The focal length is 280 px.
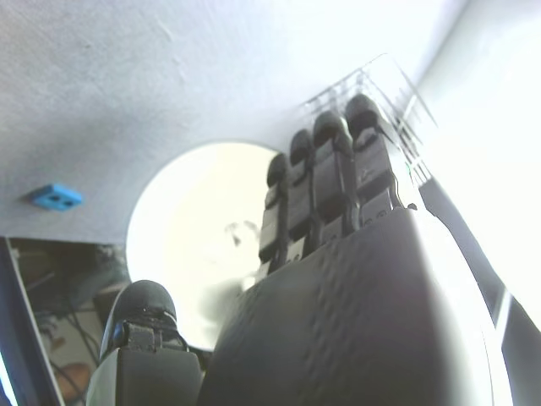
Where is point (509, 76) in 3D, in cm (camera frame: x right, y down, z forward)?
(29.0, -18.4, 36.1)

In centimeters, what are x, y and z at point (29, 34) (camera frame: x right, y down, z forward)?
(-14.1, -9.9, 14.5)

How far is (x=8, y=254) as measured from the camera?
1.629 feet

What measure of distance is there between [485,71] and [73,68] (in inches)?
18.46

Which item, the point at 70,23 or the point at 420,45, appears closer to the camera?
the point at 70,23

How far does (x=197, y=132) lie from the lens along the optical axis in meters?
0.309

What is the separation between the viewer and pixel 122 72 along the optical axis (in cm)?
19.7

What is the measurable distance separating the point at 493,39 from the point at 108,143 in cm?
46.0

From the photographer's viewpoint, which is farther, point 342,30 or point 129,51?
point 342,30

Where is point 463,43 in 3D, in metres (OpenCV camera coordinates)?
(0.237, -0.235, 0.373)

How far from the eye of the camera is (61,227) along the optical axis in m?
0.341

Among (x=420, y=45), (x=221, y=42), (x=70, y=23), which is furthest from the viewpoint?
(x=420, y=45)

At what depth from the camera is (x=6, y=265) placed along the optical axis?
0.484 m

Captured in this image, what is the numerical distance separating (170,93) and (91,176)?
0.128 m

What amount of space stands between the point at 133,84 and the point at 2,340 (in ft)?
1.632

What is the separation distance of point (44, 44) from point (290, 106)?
249 millimetres

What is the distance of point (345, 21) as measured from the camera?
262 mm

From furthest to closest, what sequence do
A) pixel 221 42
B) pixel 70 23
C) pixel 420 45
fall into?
1. pixel 420 45
2. pixel 221 42
3. pixel 70 23

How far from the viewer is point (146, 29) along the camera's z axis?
177 millimetres

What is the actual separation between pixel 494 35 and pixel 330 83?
213mm

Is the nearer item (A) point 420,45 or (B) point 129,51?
(B) point 129,51

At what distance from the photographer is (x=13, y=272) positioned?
0.491 metres

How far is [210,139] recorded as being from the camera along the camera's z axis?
335 millimetres
